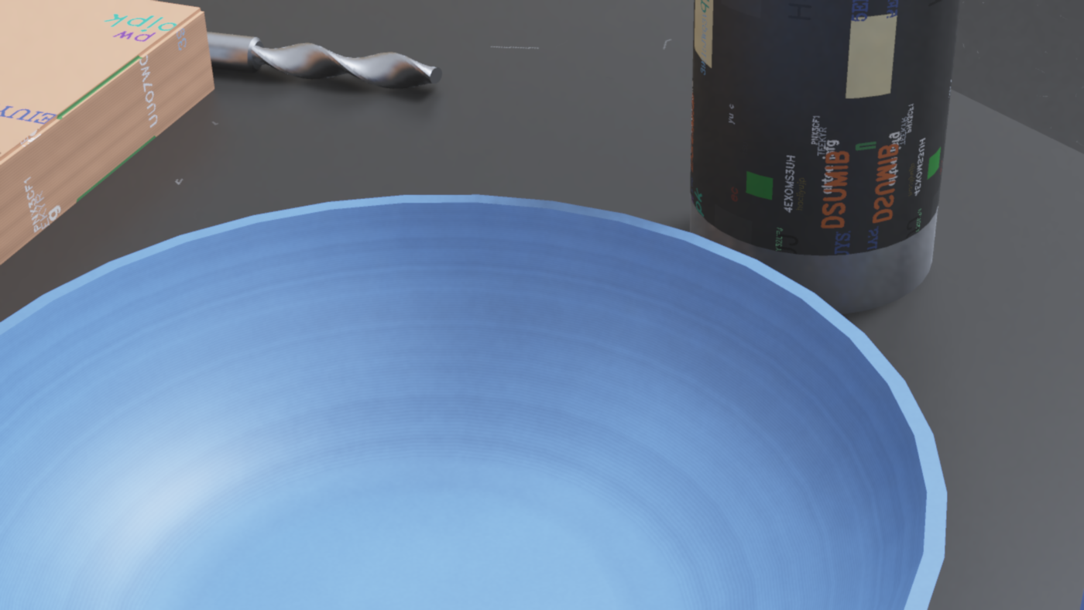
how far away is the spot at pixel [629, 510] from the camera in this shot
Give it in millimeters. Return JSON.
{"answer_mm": 328}
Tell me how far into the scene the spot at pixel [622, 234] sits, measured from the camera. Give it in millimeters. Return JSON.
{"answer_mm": 346}
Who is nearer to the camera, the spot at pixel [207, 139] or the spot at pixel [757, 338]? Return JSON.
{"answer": "spot at pixel [757, 338]"}
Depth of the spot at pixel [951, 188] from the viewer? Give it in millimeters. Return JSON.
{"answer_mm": 432}
